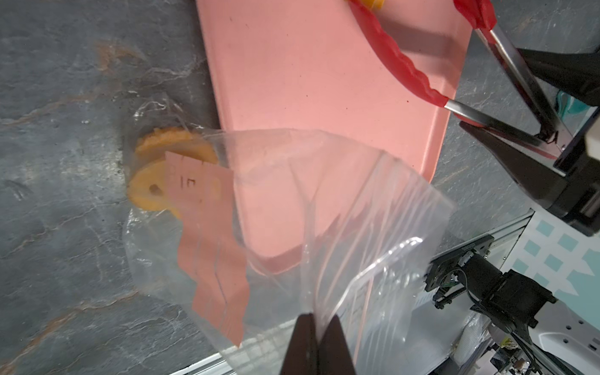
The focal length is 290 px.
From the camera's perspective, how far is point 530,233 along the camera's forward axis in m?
0.705

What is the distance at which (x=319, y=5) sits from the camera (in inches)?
6.52

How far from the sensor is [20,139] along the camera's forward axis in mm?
137

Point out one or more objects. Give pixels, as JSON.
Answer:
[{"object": "pink strip", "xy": [208, 239]}, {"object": "clear resealable bag", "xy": [346, 209]}]

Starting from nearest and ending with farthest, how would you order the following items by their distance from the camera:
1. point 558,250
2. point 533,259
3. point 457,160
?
point 457,160 → point 558,250 → point 533,259

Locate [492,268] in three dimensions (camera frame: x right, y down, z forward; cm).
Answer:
(34.9, 13.5, 50.7)

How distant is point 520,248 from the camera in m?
0.731

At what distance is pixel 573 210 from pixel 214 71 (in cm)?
23.3

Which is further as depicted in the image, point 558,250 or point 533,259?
point 533,259

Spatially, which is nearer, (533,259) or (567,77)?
(567,77)

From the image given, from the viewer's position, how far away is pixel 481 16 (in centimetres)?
16.6

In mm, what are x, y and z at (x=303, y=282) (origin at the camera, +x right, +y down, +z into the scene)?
(1, 27, 90)

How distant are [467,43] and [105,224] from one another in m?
0.299

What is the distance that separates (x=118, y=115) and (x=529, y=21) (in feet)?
1.297

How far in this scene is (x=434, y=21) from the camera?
217 mm

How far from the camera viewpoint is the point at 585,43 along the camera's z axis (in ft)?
1.272

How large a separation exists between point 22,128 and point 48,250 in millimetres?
68

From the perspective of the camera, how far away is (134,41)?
5.39 inches
